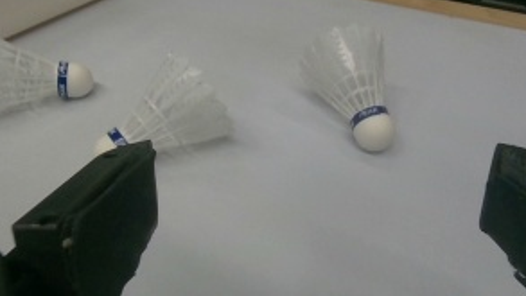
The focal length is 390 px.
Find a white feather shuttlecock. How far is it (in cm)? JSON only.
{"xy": [341, 60], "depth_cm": 25.5}
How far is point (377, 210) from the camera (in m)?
0.222
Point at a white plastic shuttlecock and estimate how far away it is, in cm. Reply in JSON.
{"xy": [6, 78], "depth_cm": 25.7}
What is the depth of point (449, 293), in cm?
18.4
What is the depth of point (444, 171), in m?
0.245
